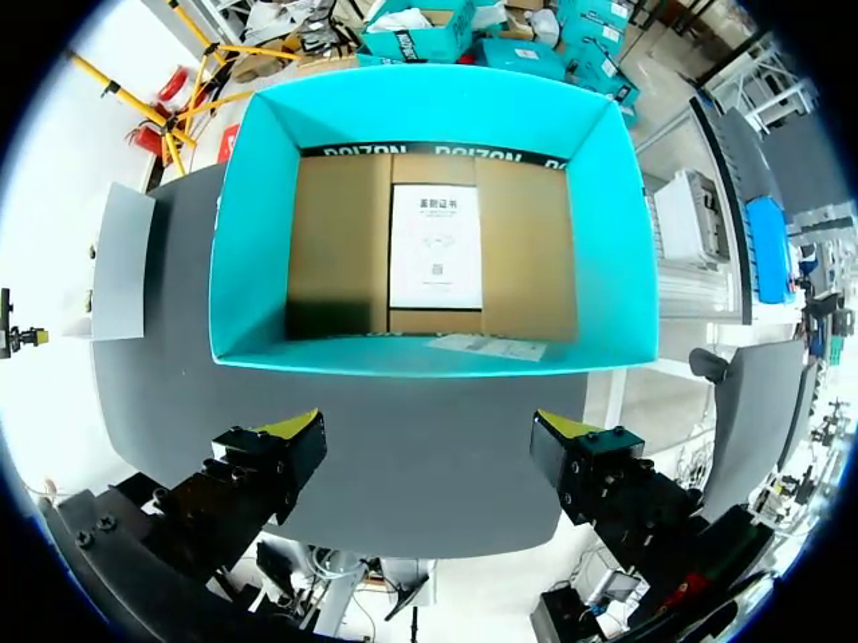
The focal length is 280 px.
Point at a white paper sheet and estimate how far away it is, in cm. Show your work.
Position in the image: (432, 247)
Endpoints: (390, 247), (480, 247)
Span in pixels = 480 - 390 = 90 px
True span: about 11.3 cm
Depth = focal length * true span / span in pixels = 280 * 11.3 / 90 = 35.2 cm
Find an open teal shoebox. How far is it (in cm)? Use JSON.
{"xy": [256, 228], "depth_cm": 25.3}
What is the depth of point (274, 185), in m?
0.275
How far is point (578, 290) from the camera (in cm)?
33.8
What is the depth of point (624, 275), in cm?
24.2
